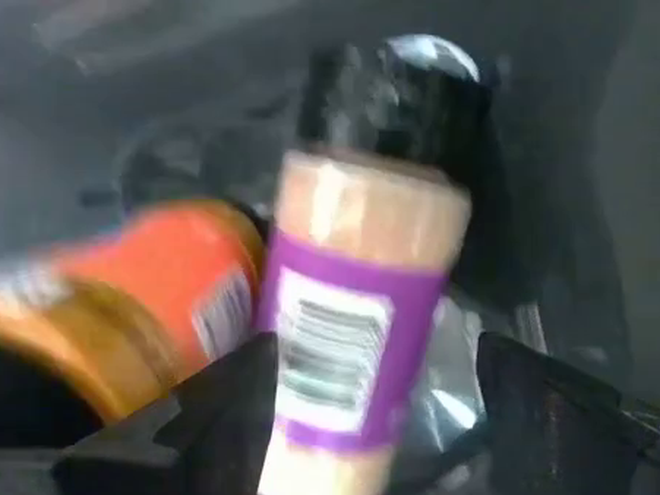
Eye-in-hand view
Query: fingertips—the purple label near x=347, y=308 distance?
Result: approximately 0.018m
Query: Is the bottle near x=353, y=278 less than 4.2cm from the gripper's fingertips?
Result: yes
